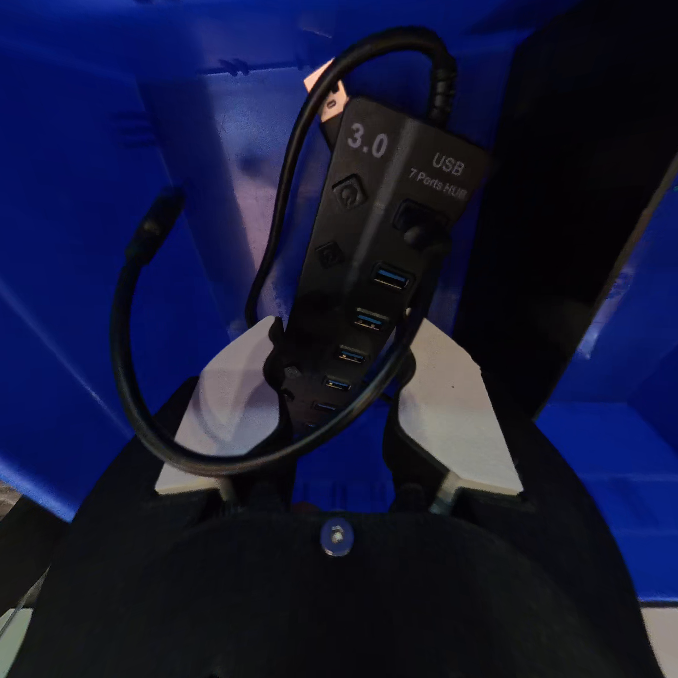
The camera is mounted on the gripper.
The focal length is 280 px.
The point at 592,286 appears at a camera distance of 7 centimetres.
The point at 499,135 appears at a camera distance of 10 centimetres.
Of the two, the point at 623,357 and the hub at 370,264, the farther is the point at 623,357.
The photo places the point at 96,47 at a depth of 7 centimetres.
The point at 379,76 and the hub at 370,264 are 6 centimetres apart.
